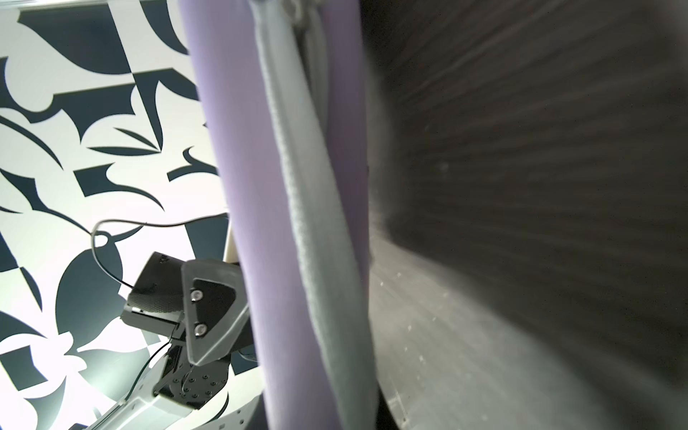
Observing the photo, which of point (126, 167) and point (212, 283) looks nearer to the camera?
point (212, 283)

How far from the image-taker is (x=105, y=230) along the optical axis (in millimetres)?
562

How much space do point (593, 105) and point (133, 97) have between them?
0.74m

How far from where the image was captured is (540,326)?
65 mm

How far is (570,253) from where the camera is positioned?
0.05 m

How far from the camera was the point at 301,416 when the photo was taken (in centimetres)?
6.4

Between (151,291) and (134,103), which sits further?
(134,103)

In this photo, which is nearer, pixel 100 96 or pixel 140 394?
pixel 140 394

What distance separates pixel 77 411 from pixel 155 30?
0.88 m

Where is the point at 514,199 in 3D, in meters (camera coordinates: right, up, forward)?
(0.047, 0.004, 0.062)

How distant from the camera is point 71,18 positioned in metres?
0.49

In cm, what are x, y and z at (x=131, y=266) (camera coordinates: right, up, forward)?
(-48.7, -11.2, 58.5)

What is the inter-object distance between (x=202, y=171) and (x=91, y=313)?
410mm

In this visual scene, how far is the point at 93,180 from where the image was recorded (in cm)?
54.4

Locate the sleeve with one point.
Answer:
[242, 186]

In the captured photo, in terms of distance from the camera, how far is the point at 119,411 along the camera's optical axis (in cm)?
27.4

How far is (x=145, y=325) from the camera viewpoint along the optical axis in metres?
0.25

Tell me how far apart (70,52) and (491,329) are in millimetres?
817
